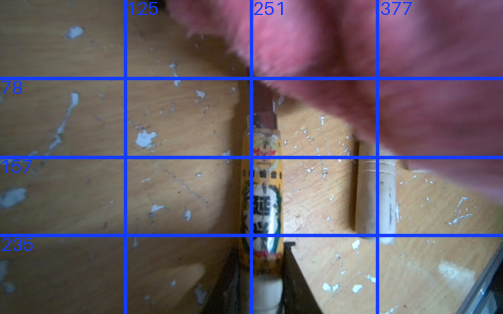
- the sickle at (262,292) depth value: 78 mm
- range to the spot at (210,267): 93 mm
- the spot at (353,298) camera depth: 129 mm
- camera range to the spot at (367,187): 123 mm
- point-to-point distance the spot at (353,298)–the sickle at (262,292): 93 mm
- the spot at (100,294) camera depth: 76 mm
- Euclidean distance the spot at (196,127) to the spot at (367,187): 118 mm
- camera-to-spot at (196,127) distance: 96 mm
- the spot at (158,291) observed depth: 83 mm
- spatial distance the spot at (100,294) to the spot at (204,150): 73 mm
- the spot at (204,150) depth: 96 mm
